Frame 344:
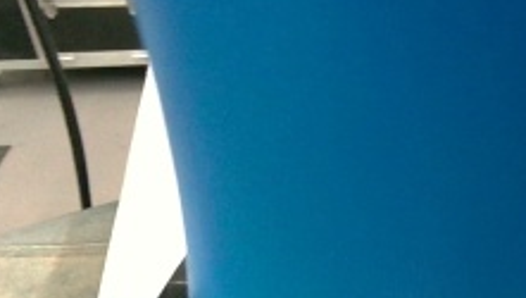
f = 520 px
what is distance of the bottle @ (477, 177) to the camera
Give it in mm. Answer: 42 mm
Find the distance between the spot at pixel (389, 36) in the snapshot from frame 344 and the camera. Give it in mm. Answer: 40 mm
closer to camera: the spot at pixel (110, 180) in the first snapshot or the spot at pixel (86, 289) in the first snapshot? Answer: The spot at pixel (86, 289) in the first snapshot
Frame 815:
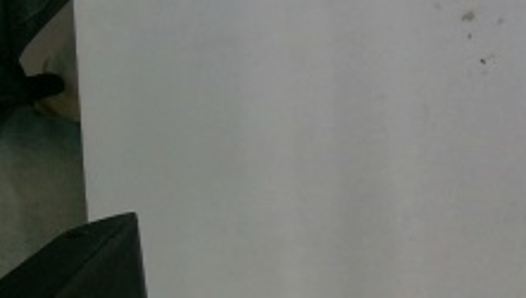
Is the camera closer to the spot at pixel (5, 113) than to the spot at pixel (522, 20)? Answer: Nope
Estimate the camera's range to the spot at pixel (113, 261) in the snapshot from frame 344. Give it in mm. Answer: 306 mm
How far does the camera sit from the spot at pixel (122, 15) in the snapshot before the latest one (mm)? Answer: 2059 mm
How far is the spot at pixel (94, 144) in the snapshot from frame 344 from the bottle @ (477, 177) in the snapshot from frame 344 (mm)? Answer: 1832 mm
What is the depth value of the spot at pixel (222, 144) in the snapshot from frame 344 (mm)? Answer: 52 mm
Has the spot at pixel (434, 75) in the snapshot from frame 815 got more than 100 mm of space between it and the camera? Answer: Yep
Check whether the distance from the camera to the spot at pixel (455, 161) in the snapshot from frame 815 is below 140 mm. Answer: Nope
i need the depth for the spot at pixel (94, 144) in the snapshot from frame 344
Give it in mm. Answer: 1786 mm
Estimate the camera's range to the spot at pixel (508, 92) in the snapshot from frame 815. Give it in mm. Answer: 230 mm
